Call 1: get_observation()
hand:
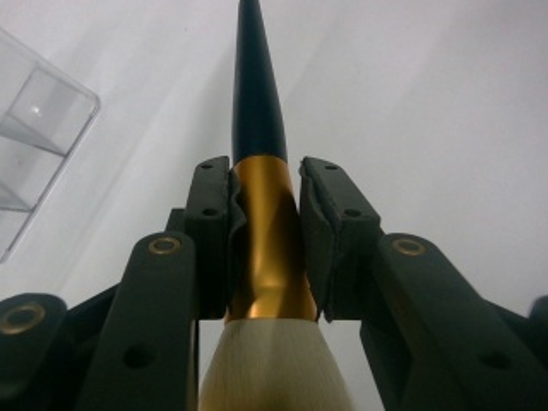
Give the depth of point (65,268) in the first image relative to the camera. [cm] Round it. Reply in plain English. About 22 cm.
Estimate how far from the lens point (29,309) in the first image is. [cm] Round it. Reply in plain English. Close to 6 cm.
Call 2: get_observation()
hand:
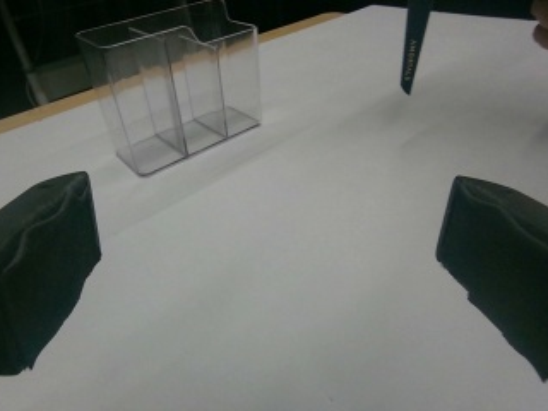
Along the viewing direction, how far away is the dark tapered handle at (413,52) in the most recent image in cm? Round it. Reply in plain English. Approximately 28 cm.
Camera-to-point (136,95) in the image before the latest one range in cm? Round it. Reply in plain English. I'd say 23 cm.
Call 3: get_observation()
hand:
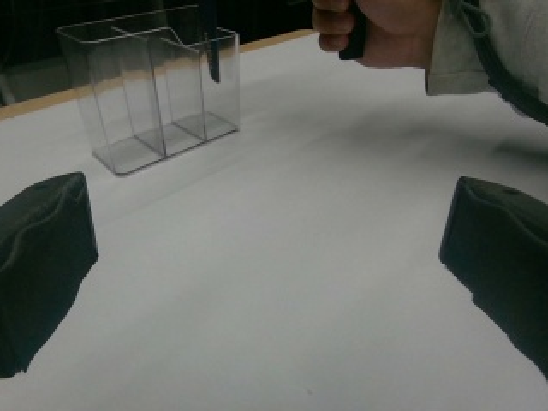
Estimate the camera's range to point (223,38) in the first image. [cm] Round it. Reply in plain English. I'd say 22 cm.
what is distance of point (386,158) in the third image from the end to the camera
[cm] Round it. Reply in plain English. It's about 21 cm away.
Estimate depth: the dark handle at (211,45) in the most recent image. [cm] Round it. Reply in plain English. It's 29 cm away.
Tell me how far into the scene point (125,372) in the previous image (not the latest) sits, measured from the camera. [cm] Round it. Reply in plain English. Approximately 16 cm.
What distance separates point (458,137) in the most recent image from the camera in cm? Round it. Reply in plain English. 36 cm or so.
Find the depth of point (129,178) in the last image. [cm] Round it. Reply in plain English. 29 cm.
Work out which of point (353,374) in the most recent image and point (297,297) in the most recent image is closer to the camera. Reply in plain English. Point (353,374) in the most recent image is the nearer one.
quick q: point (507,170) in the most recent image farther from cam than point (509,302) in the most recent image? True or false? true
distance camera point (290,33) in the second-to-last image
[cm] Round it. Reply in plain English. That's 60 cm.
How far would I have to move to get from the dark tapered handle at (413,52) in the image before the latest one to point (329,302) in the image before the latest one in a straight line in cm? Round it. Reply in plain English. Just about 20 cm.
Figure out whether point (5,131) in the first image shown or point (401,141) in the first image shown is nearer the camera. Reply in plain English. That would be point (5,131) in the first image shown.
